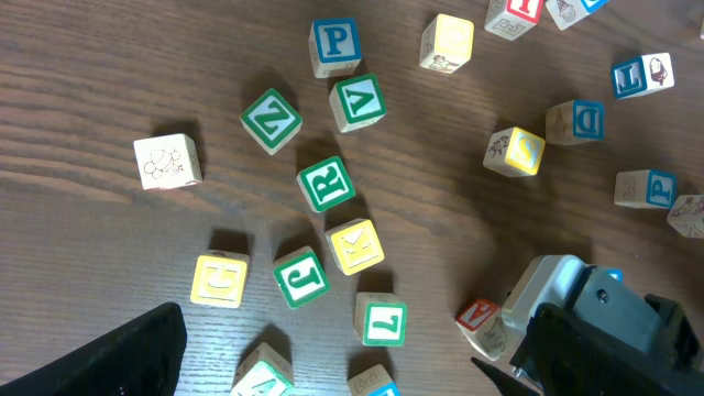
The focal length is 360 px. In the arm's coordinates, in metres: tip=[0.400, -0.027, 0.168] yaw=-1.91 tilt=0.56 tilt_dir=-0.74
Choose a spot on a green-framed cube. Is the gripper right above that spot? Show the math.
Green-framed cube: at (272, 121)
Spot straight below the gripper: (300, 260)
Offset right in the picture ≈ -0.020 m
Offset up in the picture ≈ 0.090 m
Picture right, in the arm's axes = (cos(yaw), sin(yaw)) = (cos(-1.91), sin(-1.91)) = (-0.333, -0.943)
Picture up, in the arm's axes = (-sin(yaw), cos(yaw)) = (0.943, -0.333)
Move = offset right × picture right + offset up × picture up = -0.020 × (-0.333, -0.943) + 0.090 × (0.943, -0.333) = (0.092, -0.011) m
New position = tip + move = (0.400, -0.027) + (0.092, -0.011) = (0.492, -0.038) m
Distance to move = √(0.092² + (-0.011)²) = 0.093 m
Lined up (within 0.02 m)? 0.093 ≥ 0.02, so no
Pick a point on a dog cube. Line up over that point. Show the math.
Dog cube: at (165, 153)
Spot straight below the gripper: (300, 260)
Offset right in the picture ≈ -0.084 m
Offset up in the picture ≈ 0.067 m
Picture right, in the arm's axes = (cos(yaw), sin(yaw)) = (cos(-1.91), sin(-1.91)) = (-0.333, -0.943)
Picture up, in the arm's axes = (-sin(yaw), cos(yaw)) = (0.943, -0.333)
Move = offset right × picture right + offset up × picture up = -0.084 × (-0.333, -0.943) + 0.067 × (0.943, -0.333) = (0.091, 0.057) m
New position = tip + move = (0.400, -0.027) + (0.091, 0.057) = (0.491, 0.030) m
Distance to move = √(0.091² + 0.057²) = 0.107 m
Lined up to begin with (within 0.02 m)? 0.107 ≥ 0.02, so no
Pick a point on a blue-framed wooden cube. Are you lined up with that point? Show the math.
Blue-framed wooden cube: at (333, 39)
Spot straight below the gripper: (300, 260)
Offset right in the picture ≈ 0.019 m
Offset up in the picture ≈ 0.150 m
Picture right, in the arm's axes = (cos(yaw), sin(yaw)) = (cos(-1.91), sin(-1.91)) = (-0.333, -0.943)
Picture up, in the arm's axes = (-sin(yaw), cos(yaw)) = (0.943, -0.333)
Move = offset right × picture right + offset up × picture up = 0.019 × (-0.333, -0.943) + 0.150 × (0.943, -0.333) = (0.135, -0.068) m
New position = tip + move = (0.400, -0.027) + (0.135, -0.068) = (0.535, -0.095) m
Distance to move = √(0.135² + (-0.068)²) = 0.151 m
Lined up (within 0.02 m)? 0.151 ≥ 0.02, so no
